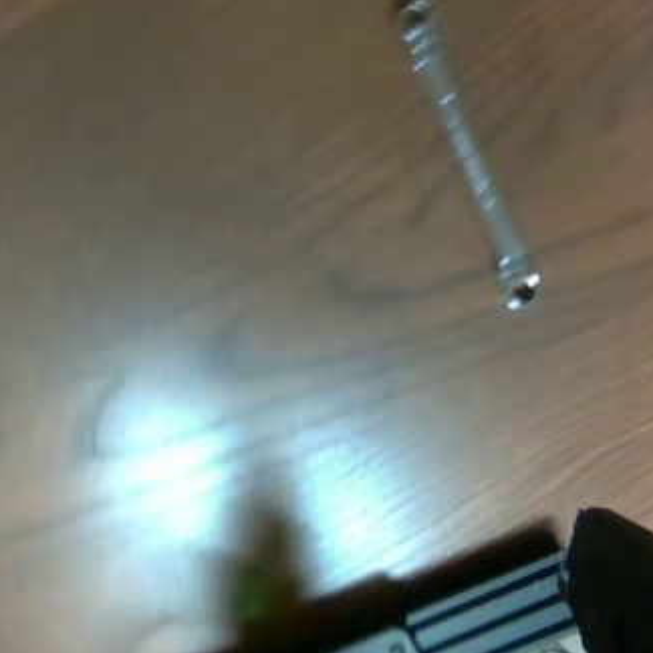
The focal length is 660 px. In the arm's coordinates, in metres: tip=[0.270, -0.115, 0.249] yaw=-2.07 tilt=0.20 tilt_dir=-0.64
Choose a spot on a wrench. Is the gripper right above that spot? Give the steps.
Wrench: at (516, 275)
Spot straight below the gripper: (237, 274)
Offset right in the image ~ 0.149 m
Offset up in the image ~ 0.001 m
Image right, in the arm's axes = (cos(yaw), sin(yaw)) = (cos(-2.07), sin(-2.07)) = (-0.479, -0.878)
Image up, in the arm's axes = (-sin(yaw), cos(yaw)) = (0.878, -0.479)
Move = offset right * image right + offset up * image up = 0.149 * (-0.479, -0.878) + 0.001 * (0.878, -0.479) = (-0.070, -0.131) m
Target = tip + move = (0.270, -0.115) + (-0.070, -0.131) = (0.200, -0.246) m
Distance to move = sqrt((-0.070)**2 + (-0.131)**2) = 0.149 m
Lined up (within 0.02 m)? 0.149 >= 0.02, so no
